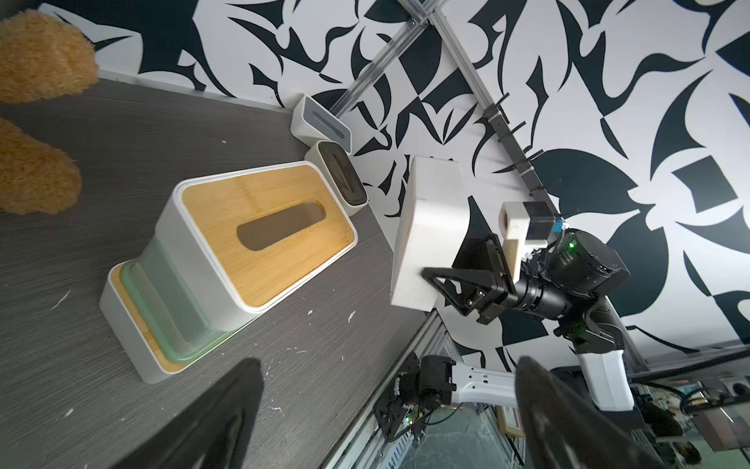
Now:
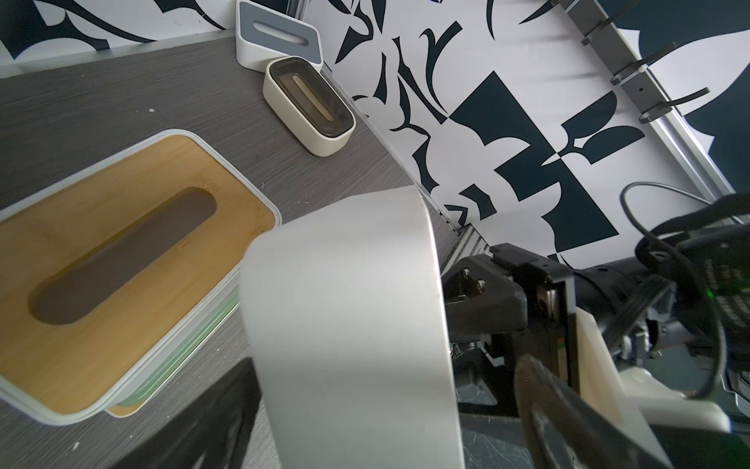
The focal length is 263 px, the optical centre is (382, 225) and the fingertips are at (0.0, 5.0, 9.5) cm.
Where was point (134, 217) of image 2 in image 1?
[286, 203]
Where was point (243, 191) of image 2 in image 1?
[338, 212]
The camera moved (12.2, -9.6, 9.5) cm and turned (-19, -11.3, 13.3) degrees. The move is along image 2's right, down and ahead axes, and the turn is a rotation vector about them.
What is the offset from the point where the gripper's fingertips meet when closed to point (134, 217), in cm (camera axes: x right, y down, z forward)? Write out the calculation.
Match in image 1: (286, 203)
Lens distortion: small
With the camera's turn undone = (286, 203) rotated by (19, 11.3, -13.3) degrees = (324, 132)
Parallax in x = 324 − 134 = 190 px
Pixels from centre = 324 − 382 = -58 px
Depth = (focal length × move right − pixels from centre × move ahead) ÷ parallax = (263 × 12.2 − (-58) × 9.5) ÷ 190 = (3208.6 − (-551)) ÷ 190 = 3759.6 ÷ 190 = 19.8 cm
Right of the camera = (x − centre x) × depth ÷ focal length = (134 − 382) × 19.8 ÷ 263 = -18.7 cm
Down from the camera = (y − centre y) × depth ÷ focal length = (217 − 225) × 19.8 ÷ 263 = -0.6 cm
From the fingertips = (right, down, depth) − fingertips = (-18.7, -0.6, 19.8) − (0.0, 5.0, 9.5) = (-18.7, -5.6, 10.3) cm
Between the fingers? no
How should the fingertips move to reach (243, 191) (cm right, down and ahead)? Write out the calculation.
Match in image 1: (338, 212)
Lens distortion: small
With the camera's turn undone = (338, 212) rotated by (19, 11.3, -13.3) degrees = (377, 126)
Parallax in x = 377 − 243 = 134 px
Pixels from centre = 377 − 382 = -5 px
Depth = (focal length × move right − pixels from centre × move ahead) ÷ parallax = (263 × 12.2 − (-5) × 9.5) ÷ 134 = (3208.6 − (-47.5)) ÷ 134 = 3256.1 ÷ 134 = 24.3 cm
Right of the camera ≈ -12.9 cm
Down from the camera ≈ -3.0 cm
From the fingertips = (right, down, depth) − fingertips = (-12.9, -3.0, 24.3) − (0.0, 5.0, 9.5) = (-12.9, -8.0, 14.8) cm
Between the fingers? no
